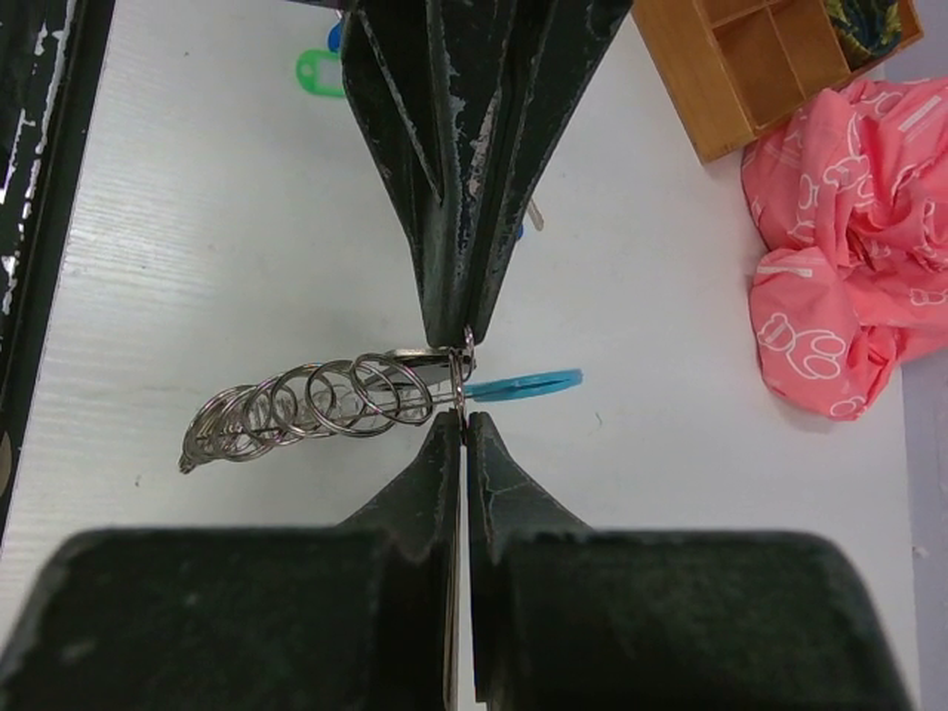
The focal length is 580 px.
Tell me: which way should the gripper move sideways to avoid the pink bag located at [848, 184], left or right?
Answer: left
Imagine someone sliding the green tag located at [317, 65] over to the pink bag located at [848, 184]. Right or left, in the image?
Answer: right
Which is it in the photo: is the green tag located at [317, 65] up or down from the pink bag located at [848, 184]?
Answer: up
